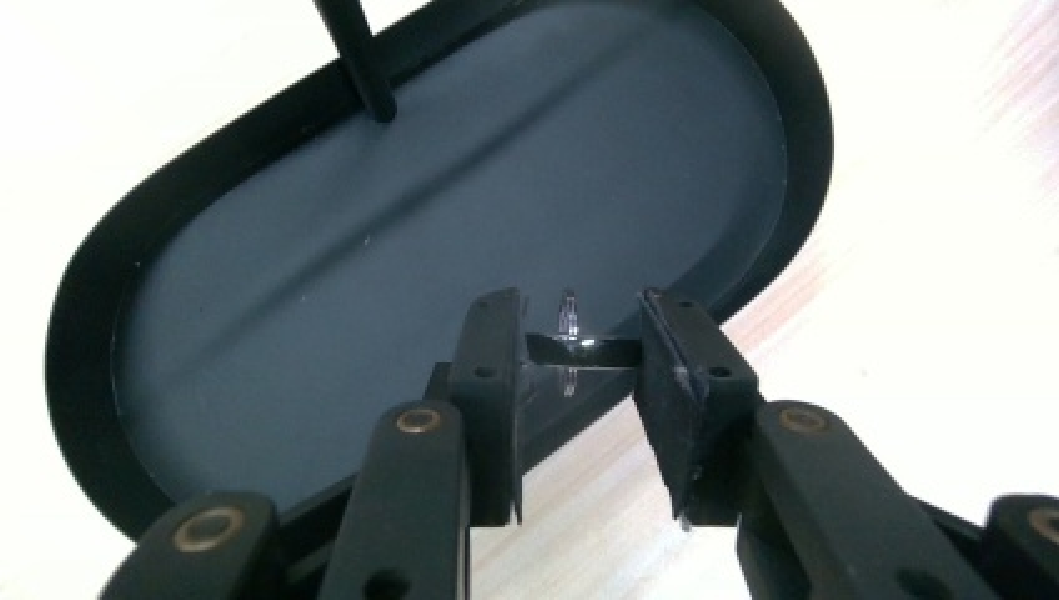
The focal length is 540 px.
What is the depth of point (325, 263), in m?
0.211
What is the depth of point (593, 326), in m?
0.220
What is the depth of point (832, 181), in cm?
23.9
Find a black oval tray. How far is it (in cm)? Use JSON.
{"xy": [598, 161], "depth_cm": 22.7}
